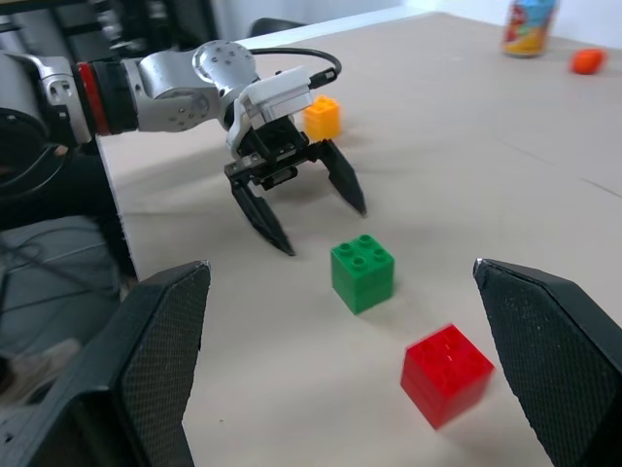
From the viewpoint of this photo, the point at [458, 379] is 17.2 centimetres away.
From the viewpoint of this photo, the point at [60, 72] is 27.2 centimetres away.
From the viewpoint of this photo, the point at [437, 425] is 18.7 centimetres away.
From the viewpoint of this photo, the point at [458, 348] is 18.4 centimetres away.
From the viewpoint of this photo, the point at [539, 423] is 7.5 centimetres away.
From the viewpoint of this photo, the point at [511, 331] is 8.4 centimetres away.
